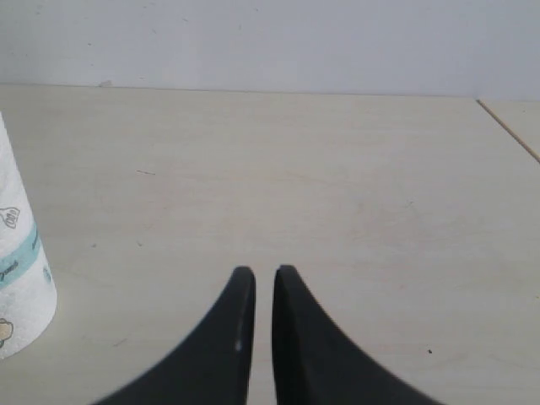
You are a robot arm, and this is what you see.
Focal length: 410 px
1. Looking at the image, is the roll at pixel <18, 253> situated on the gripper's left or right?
Left.
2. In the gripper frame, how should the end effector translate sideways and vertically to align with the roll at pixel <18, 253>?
6.0 in left and 2.3 in down.
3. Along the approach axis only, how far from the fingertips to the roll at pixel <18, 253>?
5.1 in.
